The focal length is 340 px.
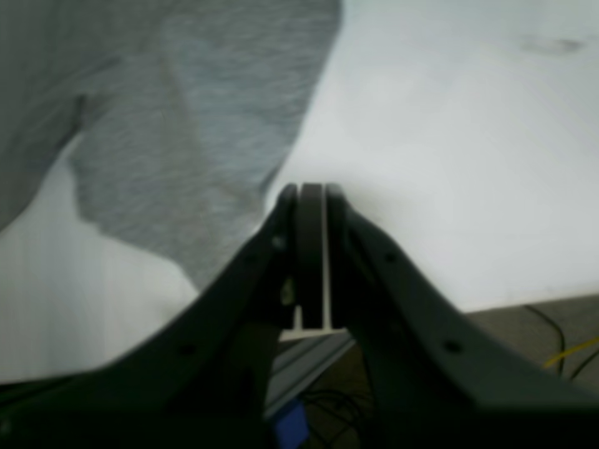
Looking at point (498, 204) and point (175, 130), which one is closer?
point (498, 204)

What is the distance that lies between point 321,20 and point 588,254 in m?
0.136

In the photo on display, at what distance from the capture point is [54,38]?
0.257 metres

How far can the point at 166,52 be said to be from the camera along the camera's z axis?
194mm

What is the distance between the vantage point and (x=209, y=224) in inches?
7.14

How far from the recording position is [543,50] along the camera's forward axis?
107mm

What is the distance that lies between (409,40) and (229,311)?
0.398 ft

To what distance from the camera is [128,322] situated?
8.99 inches

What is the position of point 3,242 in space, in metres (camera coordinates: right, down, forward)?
(-0.260, 0.016, 0.316)

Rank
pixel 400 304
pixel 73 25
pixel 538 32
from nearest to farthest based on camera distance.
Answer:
pixel 400 304
pixel 538 32
pixel 73 25

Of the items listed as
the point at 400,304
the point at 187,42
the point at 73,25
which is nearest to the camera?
the point at 400,304

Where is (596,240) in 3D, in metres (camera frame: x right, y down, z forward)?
(0.095, 0.005, 0.103)

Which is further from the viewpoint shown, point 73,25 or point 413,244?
point 73,25

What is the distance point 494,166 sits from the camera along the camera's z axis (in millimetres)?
117

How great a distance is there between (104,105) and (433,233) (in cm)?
21.1

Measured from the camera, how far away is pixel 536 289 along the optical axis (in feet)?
0.366

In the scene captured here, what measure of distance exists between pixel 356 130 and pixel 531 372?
0.112 m

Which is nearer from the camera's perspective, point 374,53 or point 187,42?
point 374,53

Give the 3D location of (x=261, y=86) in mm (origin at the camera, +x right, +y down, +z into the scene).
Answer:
(-17, -65, 163)

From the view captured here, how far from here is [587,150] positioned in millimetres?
103

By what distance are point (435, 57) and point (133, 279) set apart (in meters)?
0.209

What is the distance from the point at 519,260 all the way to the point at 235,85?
14.5cm

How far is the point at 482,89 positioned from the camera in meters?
0.118
